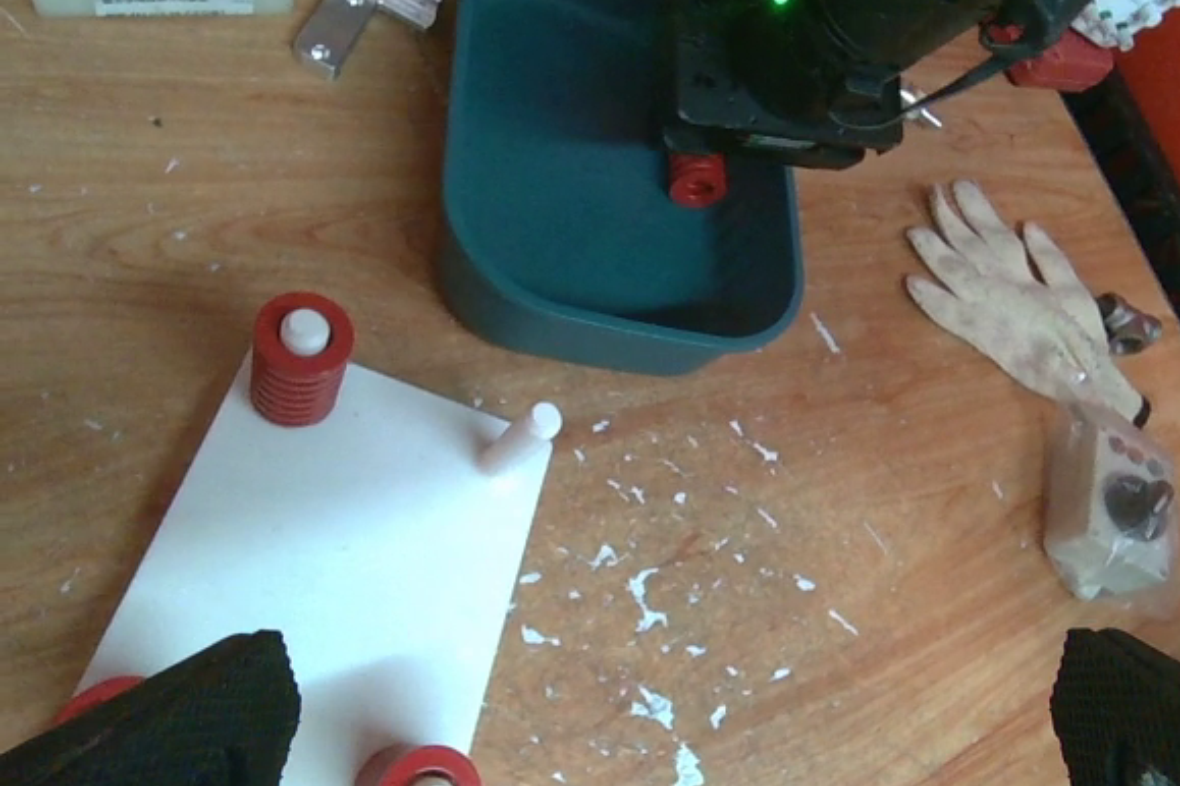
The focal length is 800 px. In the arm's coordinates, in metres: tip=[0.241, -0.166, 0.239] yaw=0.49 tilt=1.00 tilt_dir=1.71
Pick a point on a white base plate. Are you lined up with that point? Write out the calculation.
White base plate: at (355, 536)
Spot straight below the gripper: (382, 740)
Gap right in the picture ~ -0.019 m
Gap up in the picture ~ 0.066 m
Picture right, in the arm's axes = (cos(yaw), sin(yaw)) = (cos(0.49), sin(0.49)) = (0.882, 0.471)
Picture up, in the arm's axes = (-sin(yaw), cos(yaw)) = (-0.471, 0.882)
Move = gap right * picture right + gap up * picture up = -0.019 * (0.882, 0.471) + 0.066 * (-0.471, 0.882) = (-0.048, 0.049) m
New position = tip + move = (0.241, -0.166) + (-0.048, 0.049) = (0.193, -0.117) m
Length of the move = sqrt((-0.048)**2 + 0.049**2) = 0.069 m
Lined up (within 0.02 m)? 0.069 >= 0.02, so no
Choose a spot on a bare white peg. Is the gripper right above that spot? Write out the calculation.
Bare white peg: at (537, 428)
Spot straight below the gripper: (382, 740)
Gap right in the picture ~ 0.027 m
Gap up in the picture ~ 0.095 m
Picture right, in the arm's axes = (cos(yaw), sin(yaw)) = (cos(0.49), sin(0.49)) = (0.882, 0.471)
Picture up, in the arm's axes = (-sin(yaw), cos(yaw)) = (-0.471, 0.882)
Move = gap right * picture right + gap up * picture up = 0.027 * (0.882, 0.471) + 0.095 * (-0.471, 0.882) = (-0.021, 0.097) m
New position = tip + move = (0.241, -0.166) + (-0.021, 0.097) = (0.220, -0.069) m
Length of the move = sqrt((-0.021)**2 + 0.097**2) = 0.099 m
Lined up (within 0.02 m)? 0.099 >= 0.02, so no
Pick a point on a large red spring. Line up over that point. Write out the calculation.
Large red spring: at (300, 328)
Spot straight below the gripper: (382, 740)
Gap right in the picture ~ -0.052 m
Gap up in the picture ~ 0.111 m
Picture right, in the arm's axes = (cos(yaw), sin(yaw)) = (cos(0.49), sin(0.49)) = (0.882, 0.471)
Picture up, in the arm's axes = (-sin(yaw), cos(yaw)) = (-0.471, 0.882)
Move = gap right * picture right + gap up * picture up = -0.052 * (0.882, 0.471) + 0.111 * (-0.471, 0.882) = (-0.098, 0.073) m
New position = tip + move = (0.241, -0.166) + (-0.098, 0.073) = (0.143, -0.093) m
Length of the move = sqrt((-0.098)**2 + 0.073**2) = 0.122 m
Lined up already (within 0.02 m)? 0.122 >= 0.02, so no
